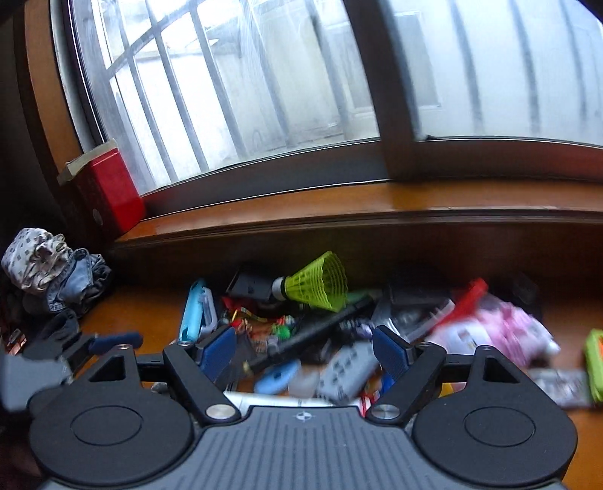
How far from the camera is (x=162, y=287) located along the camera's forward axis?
487 millimetres

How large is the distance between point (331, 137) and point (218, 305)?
0.352m

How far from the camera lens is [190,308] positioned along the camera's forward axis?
14.01 inches

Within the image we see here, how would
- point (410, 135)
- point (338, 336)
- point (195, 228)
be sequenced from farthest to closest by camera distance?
1. point (195, 228)
2. point (410, 135)
3. point (338, 336)

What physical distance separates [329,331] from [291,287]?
68mm

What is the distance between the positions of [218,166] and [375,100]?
1.402ft

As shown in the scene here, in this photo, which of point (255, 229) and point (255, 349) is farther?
point (255, 229)

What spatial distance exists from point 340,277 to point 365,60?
0.857 feet

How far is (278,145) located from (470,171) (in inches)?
14.52

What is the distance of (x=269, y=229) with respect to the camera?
0.333 meters

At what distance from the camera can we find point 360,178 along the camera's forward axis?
389 millimetres

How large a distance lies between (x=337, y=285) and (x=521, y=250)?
0.677 ft

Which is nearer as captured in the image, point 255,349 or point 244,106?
point 255,349

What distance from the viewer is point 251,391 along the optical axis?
0.251 meters

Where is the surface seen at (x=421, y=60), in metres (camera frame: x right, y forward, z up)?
(0.190, 0.337, 0.329)

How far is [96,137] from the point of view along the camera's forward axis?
1.749ft

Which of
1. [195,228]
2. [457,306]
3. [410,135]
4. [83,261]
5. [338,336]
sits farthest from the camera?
[83,261]

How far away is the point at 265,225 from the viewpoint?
339 mm

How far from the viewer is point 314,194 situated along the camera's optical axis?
0.368 m

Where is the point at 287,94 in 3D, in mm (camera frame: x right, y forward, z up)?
(-32, 457, 315)

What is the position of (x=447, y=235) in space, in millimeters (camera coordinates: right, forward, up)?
(142, 252, 28)

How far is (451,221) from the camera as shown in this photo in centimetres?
24.4

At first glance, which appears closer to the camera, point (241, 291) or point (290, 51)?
point (241, 291)
